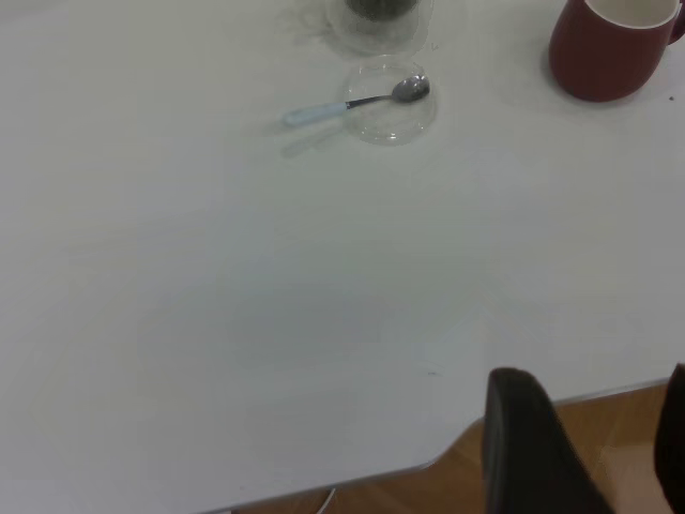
- Would you say pixel column 300, row 237 or pixel column 288, row 16 is farther from the camera? Tell me briefly.
- Pixel column 288, row 16, by depth.
- Tell me how far into the scene pixel column 579, row 310 sits, measured from the camera. Measure in cm. Tell me briefly.
- About 49.3 cm.
- What's the distance to pixel column 544, row 330 from the camera position, in cm? Tell me briefly.
- Roughly 48.6 cm from the viewpoint.
- Depth to pixel column 599, row 130, please. Measure in cm. Tell me briefly.
- It's roughly 56.2 cm from the lens.
